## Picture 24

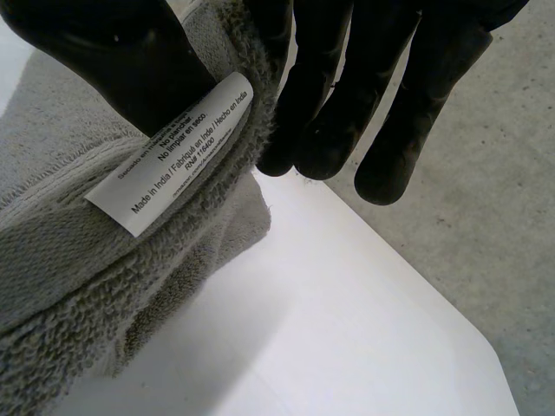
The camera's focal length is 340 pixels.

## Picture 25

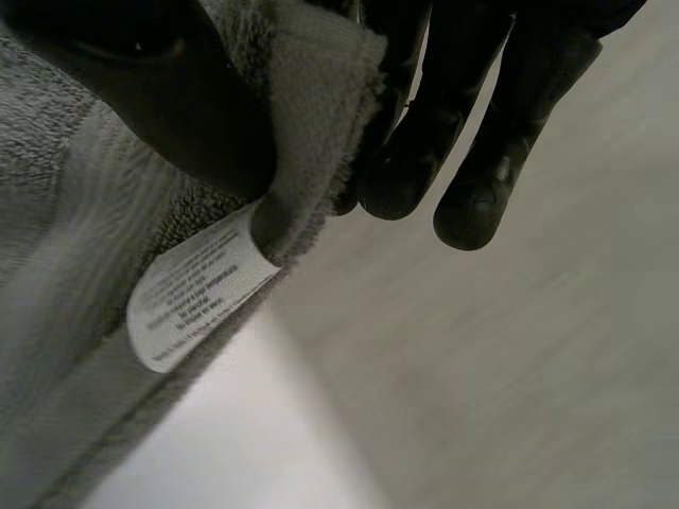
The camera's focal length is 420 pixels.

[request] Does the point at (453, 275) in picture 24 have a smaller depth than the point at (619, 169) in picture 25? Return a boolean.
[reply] False
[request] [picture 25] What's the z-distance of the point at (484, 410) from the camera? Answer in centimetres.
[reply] 54
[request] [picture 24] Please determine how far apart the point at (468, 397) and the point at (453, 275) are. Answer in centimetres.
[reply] 31
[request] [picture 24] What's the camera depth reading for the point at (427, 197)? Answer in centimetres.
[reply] 67
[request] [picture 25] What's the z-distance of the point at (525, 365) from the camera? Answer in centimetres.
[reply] 53
